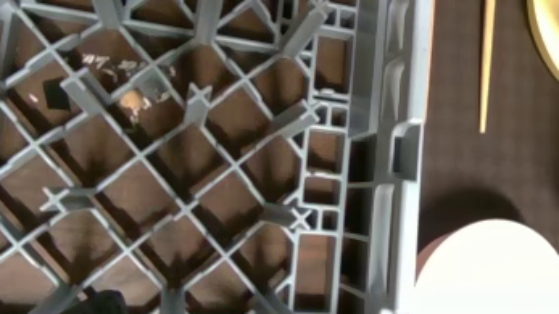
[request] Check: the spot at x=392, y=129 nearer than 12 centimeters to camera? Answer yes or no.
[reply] no
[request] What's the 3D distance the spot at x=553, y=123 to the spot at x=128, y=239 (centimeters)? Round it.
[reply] Just about 32 centimeters.
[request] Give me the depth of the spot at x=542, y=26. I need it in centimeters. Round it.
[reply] 38 centimeters from the camera.
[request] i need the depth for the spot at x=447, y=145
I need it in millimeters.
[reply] That's 367 millimeters.
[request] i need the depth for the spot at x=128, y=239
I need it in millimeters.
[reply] The camera is 322 millimeters from the spot at x=128, y=239.
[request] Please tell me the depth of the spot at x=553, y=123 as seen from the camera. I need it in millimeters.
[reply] It's 386 millimeters away.
